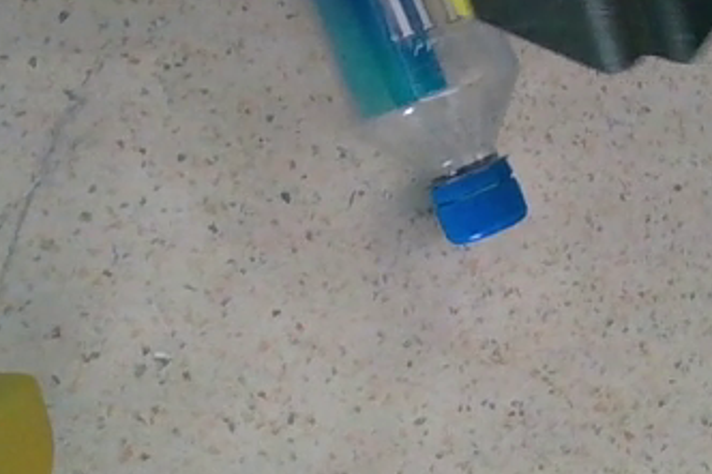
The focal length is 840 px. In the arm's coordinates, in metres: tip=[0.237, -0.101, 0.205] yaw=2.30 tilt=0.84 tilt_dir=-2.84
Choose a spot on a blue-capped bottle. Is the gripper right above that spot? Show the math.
Blue-capped bottle: at (429, 73)
Where the gripper would land: (148, 373)
Error right in the picture ≈ 0.075 m
Error up in the picture ≈ 0.096 m
Picture right, in the arm's axes = (cos(yaw), sin(yaw)) = (cos(2.30), sin(2.30)) = (-0.666, 0.746)
Picture up, in the arm's axes = (-sin(yaw), cos(yaw)) = (-0.746, -0.666)
Move = error right × picture right + error up × picture up = 0.075 × (-0.666, 0.746) + 0.096 × (-0.746, -0.666) = (-0.122, -0.008) m
Target = tip + move = (0.237, -0.101) + (-0.122, -0.008) = (0.115, -0.109) m
Length of the move = √((-0.122)² + (-0.008)²) = 0.122 m
Lined up (within 0.02 m)? 0.122 ≥ 0.02, so no
